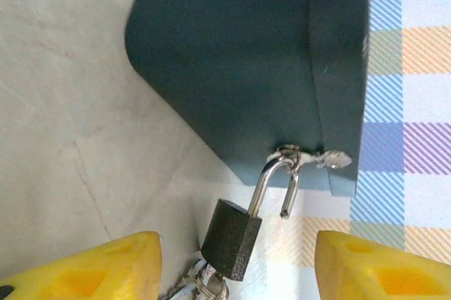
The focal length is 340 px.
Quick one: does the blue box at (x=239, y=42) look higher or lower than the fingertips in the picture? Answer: higher
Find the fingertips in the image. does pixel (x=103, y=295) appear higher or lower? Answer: lower
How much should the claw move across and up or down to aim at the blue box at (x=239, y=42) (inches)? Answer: right: 0.0 inches and up: 2.0 inches
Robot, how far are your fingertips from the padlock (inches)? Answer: about 2.3 inches
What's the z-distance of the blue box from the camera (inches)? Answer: about 3.8 inches
